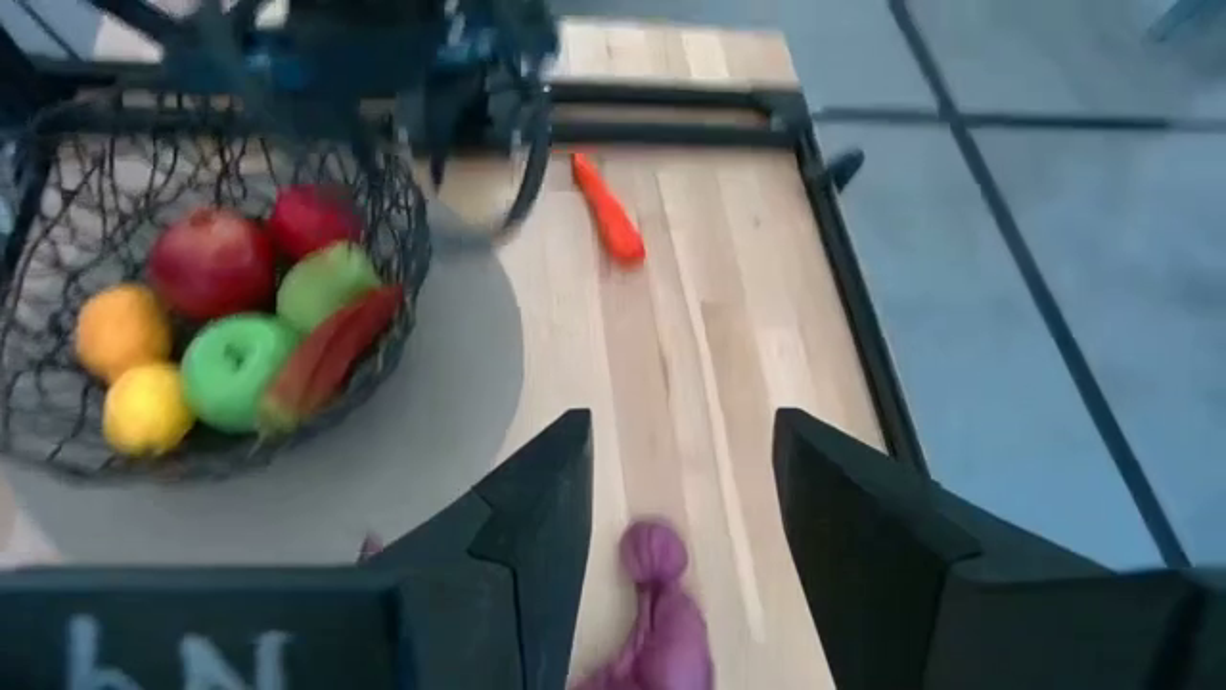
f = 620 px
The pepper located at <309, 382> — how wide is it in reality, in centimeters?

Around 3.4 centimeters

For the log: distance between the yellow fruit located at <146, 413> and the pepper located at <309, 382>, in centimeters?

Around 10.8 centimeters

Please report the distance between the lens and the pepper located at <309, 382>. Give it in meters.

Around 0.395 meters

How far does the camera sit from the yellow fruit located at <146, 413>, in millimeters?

Around 394 millimeters

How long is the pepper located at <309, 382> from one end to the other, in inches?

Around 4.8 inches

